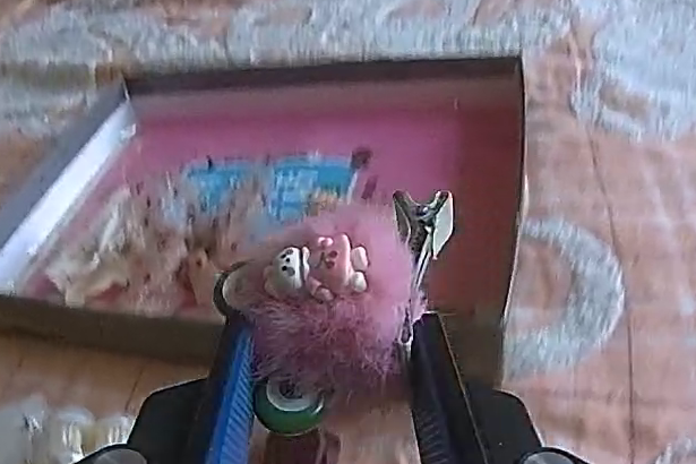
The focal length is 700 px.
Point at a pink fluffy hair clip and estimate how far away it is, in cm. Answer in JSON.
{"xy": [328, 295], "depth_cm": 11.3}
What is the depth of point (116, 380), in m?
0.326
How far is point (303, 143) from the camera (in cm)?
45.7
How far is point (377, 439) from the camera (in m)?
0.279
